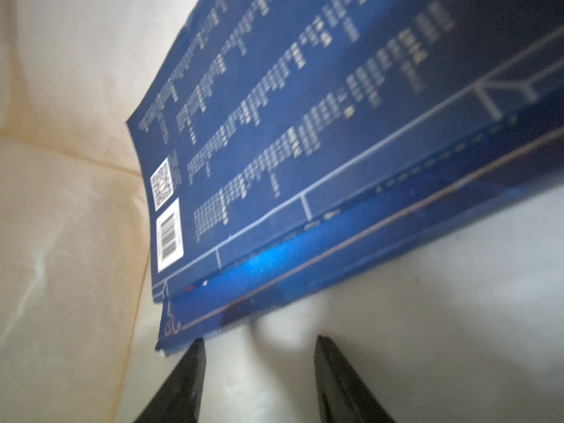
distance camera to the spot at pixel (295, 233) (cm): 9.6
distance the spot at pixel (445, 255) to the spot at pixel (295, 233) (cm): 5.0
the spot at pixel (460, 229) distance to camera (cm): 7.9
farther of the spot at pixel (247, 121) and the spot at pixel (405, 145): spot at pixel (247, 121)
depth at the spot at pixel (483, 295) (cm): 7.5
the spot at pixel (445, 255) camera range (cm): 8.2
